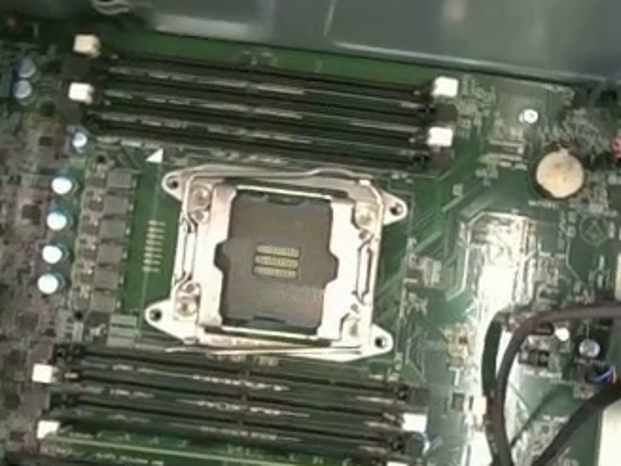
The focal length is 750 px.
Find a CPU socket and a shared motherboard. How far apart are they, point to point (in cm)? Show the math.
CPU socket: pixel (275, 275), depth ≈ 31.3 cm
Shared motherboard: pixel (195, 277), depth ≈ 31.0 cm
Offset across the image ≈ 3.3 cm
Depth offset = 31.3 - 31.0 = 0.3 cm
Distance = √(offset across the image² + depth offset²) = √(3.3² + 0.3²) = 3.3 cm
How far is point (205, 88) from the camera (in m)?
0.318
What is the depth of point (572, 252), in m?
0.317
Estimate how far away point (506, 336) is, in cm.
31.4
